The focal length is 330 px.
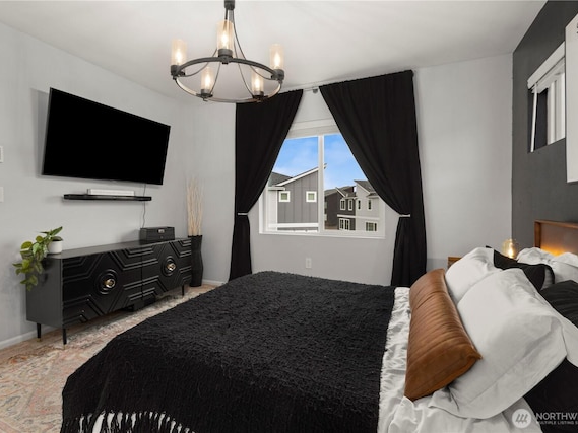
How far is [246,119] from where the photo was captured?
4.17 meters

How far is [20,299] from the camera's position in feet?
8.93

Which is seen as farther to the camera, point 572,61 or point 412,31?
point 412,31

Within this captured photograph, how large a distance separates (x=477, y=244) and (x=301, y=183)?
6.82 ft

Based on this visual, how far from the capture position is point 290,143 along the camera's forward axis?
4.24 m

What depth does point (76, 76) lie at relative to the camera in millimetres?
3140

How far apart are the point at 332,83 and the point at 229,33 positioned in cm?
210

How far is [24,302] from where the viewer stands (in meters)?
2.75

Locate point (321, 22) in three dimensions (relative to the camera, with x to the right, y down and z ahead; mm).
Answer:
(252, -1521, 2592)

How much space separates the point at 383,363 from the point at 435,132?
2887mm

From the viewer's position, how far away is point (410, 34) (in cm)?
281

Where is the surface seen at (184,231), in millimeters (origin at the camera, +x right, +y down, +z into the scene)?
(-1474, 214, 4591)

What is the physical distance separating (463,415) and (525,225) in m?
2.46

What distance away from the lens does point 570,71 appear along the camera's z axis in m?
1.85

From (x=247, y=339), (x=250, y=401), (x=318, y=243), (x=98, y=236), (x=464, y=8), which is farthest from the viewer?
(x=318, y=243)

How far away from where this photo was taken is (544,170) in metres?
2.37

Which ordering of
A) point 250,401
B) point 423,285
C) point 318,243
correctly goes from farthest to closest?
point 318,243
point 423,285
point 250,401

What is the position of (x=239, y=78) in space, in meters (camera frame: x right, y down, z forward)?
(-0.55, -1.51, 3.59)

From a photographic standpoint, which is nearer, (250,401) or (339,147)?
(250,401)

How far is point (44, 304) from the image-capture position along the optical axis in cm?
261

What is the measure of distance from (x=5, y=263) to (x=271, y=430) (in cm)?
280

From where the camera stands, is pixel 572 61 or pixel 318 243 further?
pixel 318 243

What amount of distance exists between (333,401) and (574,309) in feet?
2.91
